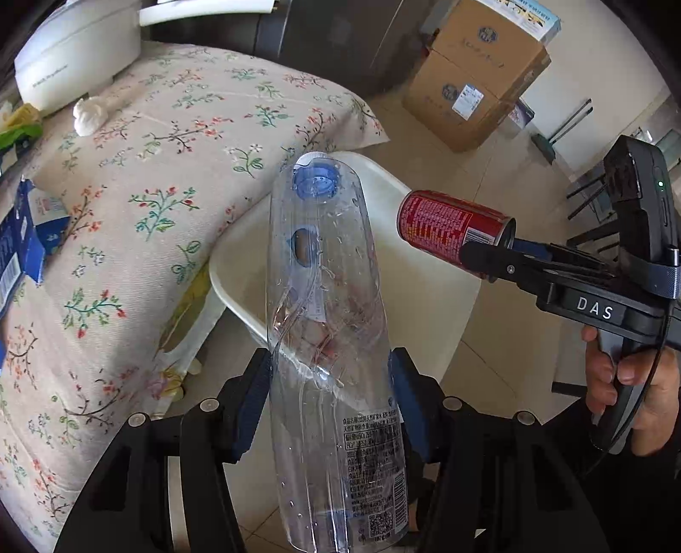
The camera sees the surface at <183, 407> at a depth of 0.350 meters.
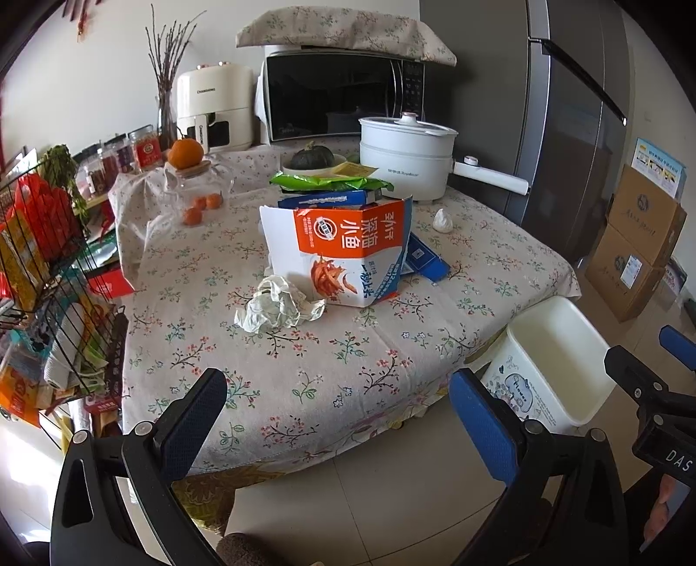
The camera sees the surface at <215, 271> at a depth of 0.381 meters.
